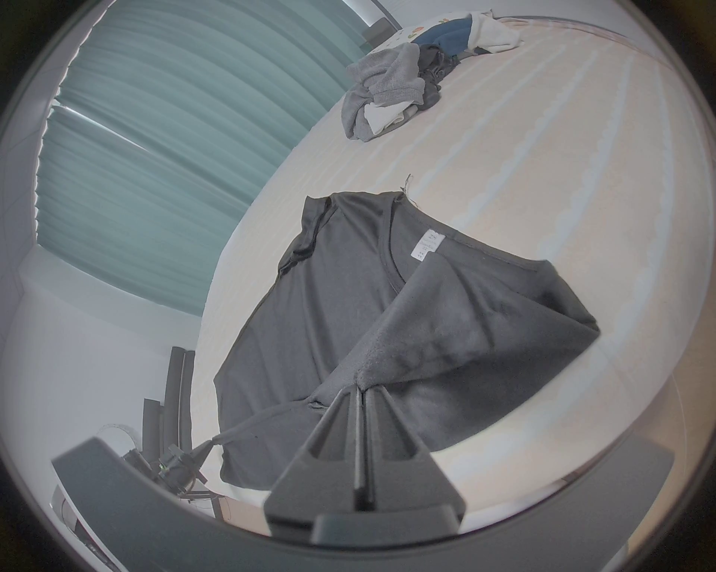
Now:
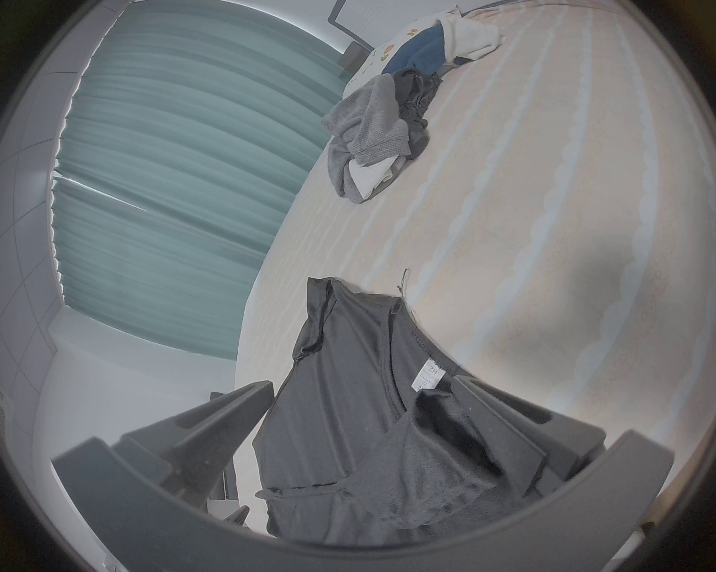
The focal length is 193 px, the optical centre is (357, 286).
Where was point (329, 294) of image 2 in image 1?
[328, 206]
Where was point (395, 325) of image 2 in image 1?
[397, 212]
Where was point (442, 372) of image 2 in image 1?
[441, 237]
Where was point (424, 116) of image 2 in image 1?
[439, 83]
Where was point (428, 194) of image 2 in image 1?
[434, 130]
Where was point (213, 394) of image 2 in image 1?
[174, 349]
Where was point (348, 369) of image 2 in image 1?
[341, 261]
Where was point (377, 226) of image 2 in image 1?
[383, 153]
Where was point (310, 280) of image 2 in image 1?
[308, 200]
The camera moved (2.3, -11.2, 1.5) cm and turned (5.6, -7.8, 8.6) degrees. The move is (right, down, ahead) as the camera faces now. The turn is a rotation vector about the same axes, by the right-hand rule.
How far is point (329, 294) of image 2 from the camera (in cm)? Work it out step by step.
In image 1: (328, 206)
Lens distortion: small
With the camera's turn undone = (328, 206) rotated by (-5.6, 7.8, -8.6) degrees = (345, 231)
Disparity in y = 231 - 294 = -63 px
Pixels from centre = 231 - 286 = -55 px
Depth = (focal length · move down - pixels from centre · move ahead) / disparity = (193 · (-11.2) - (-55) · 1.5) / (-63) = (-2161.6 - (-82.5)) / (-63) = -2079.1 / (-63) = 33.0 cm
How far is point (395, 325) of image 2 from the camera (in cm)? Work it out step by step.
In image 1: (397, 212)
Lens distortion: small
With the camera's turn undone = (397, 212) rotated by (-5.6, 7.8, -8.6) degrees = (413, 224)
Disparity in y = 224 - 325 = -101 px
Pixels from centre = 224 - 286 = -62 px
Depth = (focal length · move down - pixels from centre · move ahead) / disparity = (193 · (-11.2) - (-62) · 1.5) / (-101) = (-2161.6 - (-93)) / (-101) = -2068.6 / (-101) = 20.5 cm
